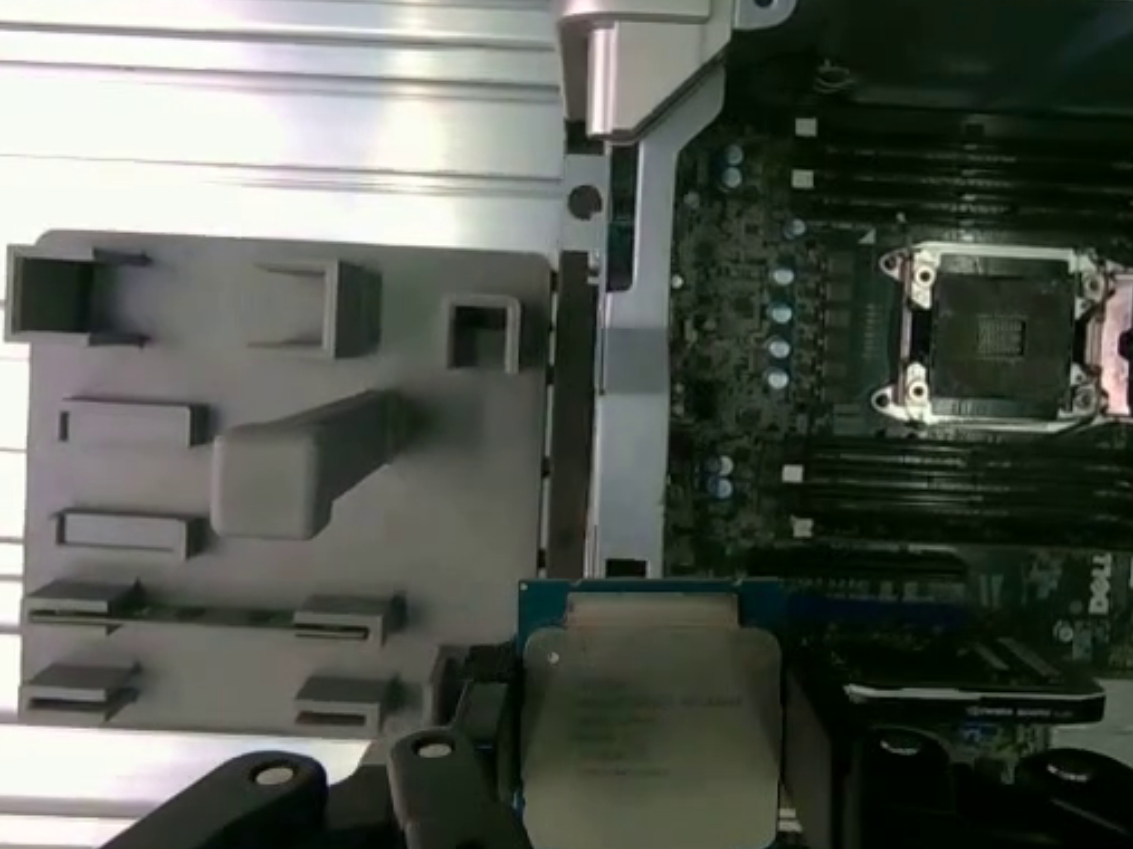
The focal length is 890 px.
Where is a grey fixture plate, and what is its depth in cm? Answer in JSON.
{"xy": [177, 354], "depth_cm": 36.9}
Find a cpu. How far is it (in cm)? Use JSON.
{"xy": [644, 727], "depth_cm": 14.1}
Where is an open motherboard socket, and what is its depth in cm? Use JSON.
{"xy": [1000, 331], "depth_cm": 36.0}
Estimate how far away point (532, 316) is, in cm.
37.1
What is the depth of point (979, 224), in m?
0.36
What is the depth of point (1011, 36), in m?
0.25
